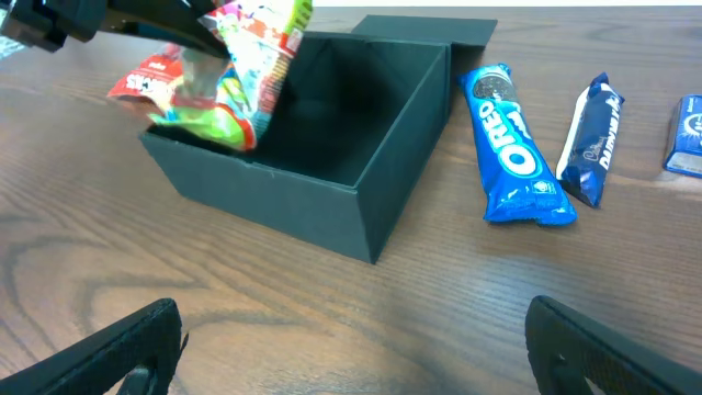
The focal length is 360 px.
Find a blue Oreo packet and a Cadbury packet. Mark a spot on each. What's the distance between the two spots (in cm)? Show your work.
Blue Oreo packet: at (528, 198), depth: about 24.0 cm
Cadbury packet: at (586, 158), depth: about 26.0 cm
Gap across the image: about 6.1 cm
Depth gap = 26.0 - 24.0 = 2.0 cm
Total distance = sqrt(gap across the image^2 + depth gap^2) = sqrt(6.1^2 + 2.0^2) = 6.4 cm
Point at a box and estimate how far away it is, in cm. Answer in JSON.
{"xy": [320, 185], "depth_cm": 21.1}
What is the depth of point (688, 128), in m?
0.270
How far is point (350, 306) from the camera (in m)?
0.239
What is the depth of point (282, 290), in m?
0.256
